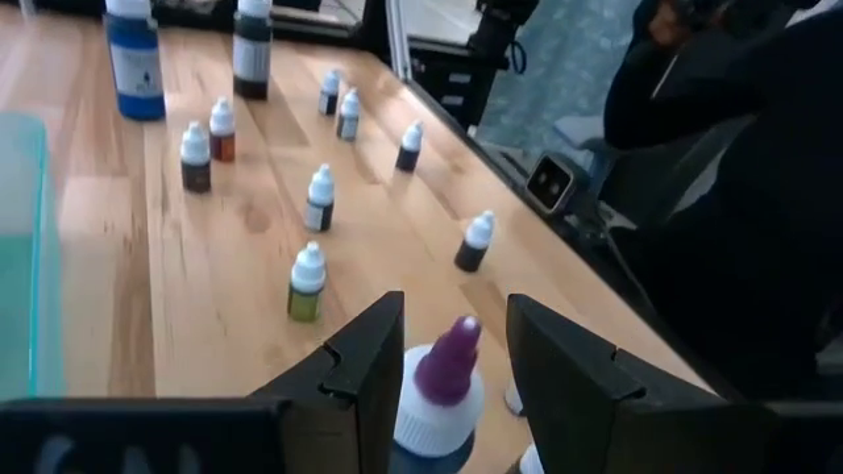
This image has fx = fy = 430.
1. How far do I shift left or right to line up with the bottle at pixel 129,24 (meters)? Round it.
For the bottle at pixel 129,24: 0.23 m to the left.
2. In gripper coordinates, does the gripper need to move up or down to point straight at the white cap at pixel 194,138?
For pointing at the white cap at pixel 194,138, the required vertical shift in the tool frame is up.
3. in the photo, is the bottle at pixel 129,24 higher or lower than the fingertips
In the photo, the bottle at pixel 129,24 appears higher than the fingertips.
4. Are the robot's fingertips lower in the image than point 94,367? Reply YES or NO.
NO.
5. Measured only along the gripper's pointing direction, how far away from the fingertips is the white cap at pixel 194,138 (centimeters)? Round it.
19 cm forward.
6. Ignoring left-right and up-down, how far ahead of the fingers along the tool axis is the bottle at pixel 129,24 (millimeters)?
251 mm along the approach axis.
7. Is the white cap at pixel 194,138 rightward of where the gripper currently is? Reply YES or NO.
NO
